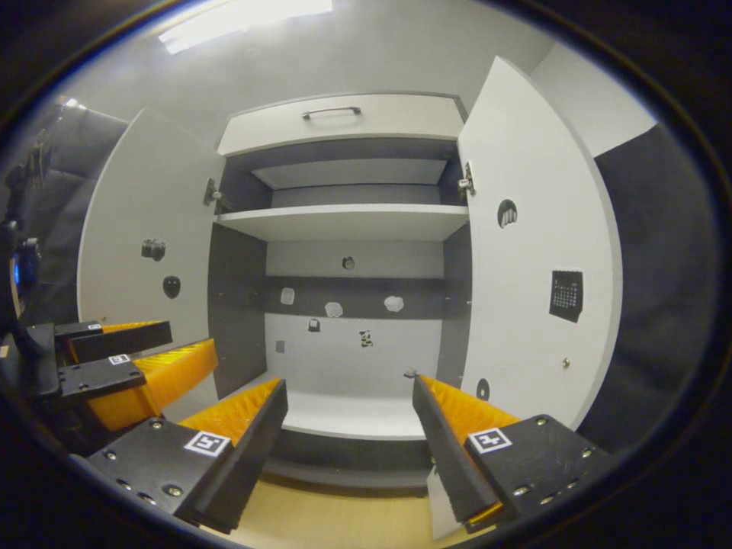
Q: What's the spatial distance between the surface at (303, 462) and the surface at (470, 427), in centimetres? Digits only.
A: 59.0
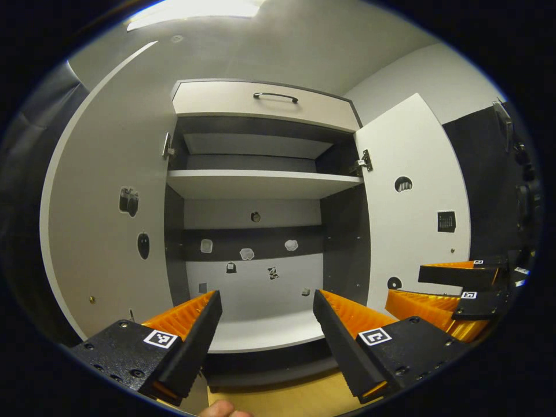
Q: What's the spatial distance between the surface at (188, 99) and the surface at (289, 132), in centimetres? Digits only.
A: 26.9
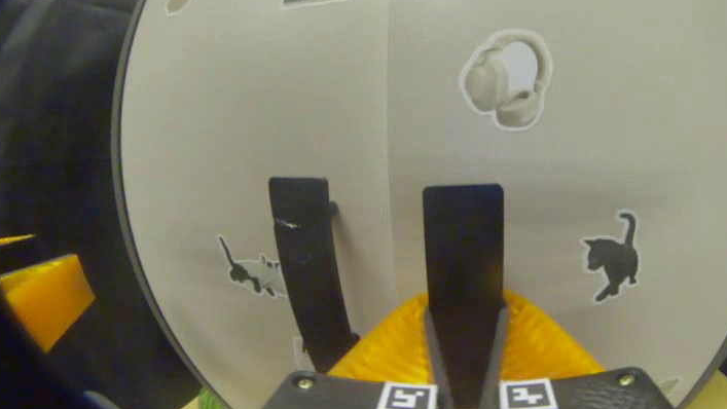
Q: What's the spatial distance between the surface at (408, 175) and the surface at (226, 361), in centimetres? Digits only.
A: 23.1
